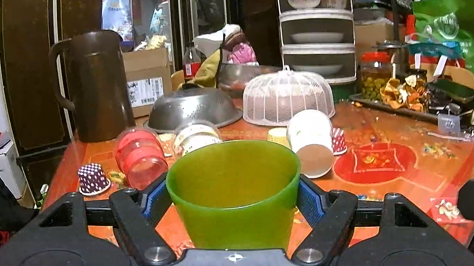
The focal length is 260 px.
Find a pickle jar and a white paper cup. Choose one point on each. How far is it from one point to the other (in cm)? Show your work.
Pickle jar: at (375, 63), depth ≈ 60.4 cm
White paper cup: at (310, 127), depth ≈ 32.8 cm
Difference across the image ≈ 32.3 cm
Depth difference = 60.4 - 32.8 = 27.6 cm
Straight-line distance = √(difference across the image² + depth difference²) = √(32.3² + 27.6²) = 42.5 cm
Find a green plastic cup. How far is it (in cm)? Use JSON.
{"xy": [233, 193], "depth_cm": 16.8}
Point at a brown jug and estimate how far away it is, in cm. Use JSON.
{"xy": [99, 105], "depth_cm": 54.1}
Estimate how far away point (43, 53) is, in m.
0.919
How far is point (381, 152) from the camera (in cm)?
37.0
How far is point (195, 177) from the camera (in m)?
0.153
